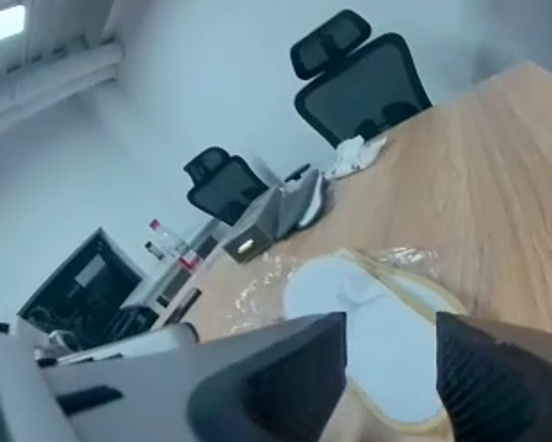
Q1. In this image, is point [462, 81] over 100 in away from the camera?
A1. no

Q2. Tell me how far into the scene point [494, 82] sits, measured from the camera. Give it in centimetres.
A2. 42.3 cm

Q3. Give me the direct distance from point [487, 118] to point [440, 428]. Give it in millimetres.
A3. 463 mm

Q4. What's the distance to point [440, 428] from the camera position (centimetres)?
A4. 12.8 cm

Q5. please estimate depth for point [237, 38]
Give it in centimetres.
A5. 159.7 cm

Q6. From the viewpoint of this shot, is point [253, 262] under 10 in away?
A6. no

